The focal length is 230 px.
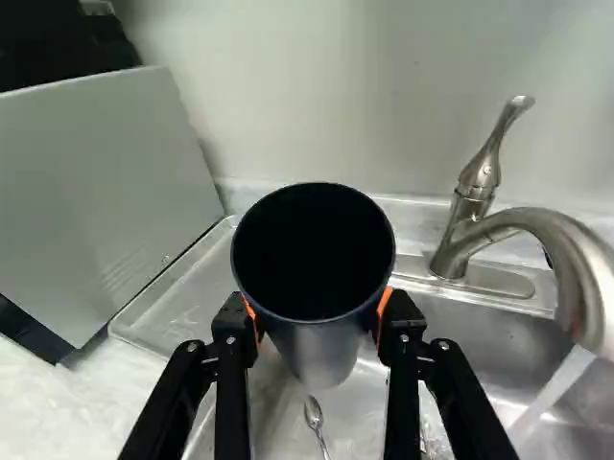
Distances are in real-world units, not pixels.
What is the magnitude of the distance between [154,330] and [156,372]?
0.072 metres

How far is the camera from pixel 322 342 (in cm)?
10.4

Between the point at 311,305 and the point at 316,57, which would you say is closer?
the point at 311,305

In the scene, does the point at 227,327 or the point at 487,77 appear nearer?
the point at 227,327

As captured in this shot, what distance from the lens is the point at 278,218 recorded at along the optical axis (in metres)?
0.138

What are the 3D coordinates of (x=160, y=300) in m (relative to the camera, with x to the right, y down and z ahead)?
(-0.272, 0.107, 0.400)

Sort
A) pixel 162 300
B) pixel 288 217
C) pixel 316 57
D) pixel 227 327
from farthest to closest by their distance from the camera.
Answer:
pixel 162 300 → pixel 316 57 → pixel 288 217 → pixel 227 327

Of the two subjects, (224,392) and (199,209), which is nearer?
(224,392)

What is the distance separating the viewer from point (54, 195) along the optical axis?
26.2 centimetres

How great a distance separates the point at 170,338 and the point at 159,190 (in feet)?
0.794

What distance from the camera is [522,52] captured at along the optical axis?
0.282 meters

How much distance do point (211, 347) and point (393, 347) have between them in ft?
0.317

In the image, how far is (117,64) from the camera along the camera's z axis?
0.325 meters

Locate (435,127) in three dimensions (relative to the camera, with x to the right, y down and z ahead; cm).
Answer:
(19.0, -17.8, 36.4)

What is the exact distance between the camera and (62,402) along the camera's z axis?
0.286 meters

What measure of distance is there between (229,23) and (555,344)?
2.364 feet

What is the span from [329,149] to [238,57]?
0.722ft

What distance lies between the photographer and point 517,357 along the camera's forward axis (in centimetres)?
38.2

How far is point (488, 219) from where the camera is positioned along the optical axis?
0.256 meters

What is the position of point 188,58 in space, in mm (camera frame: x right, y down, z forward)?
(-235, -333, 417)

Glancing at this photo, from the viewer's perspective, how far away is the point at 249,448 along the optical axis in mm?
80

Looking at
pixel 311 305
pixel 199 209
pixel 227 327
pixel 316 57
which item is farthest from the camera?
pixel 199 209

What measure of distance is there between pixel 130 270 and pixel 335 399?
432 mm
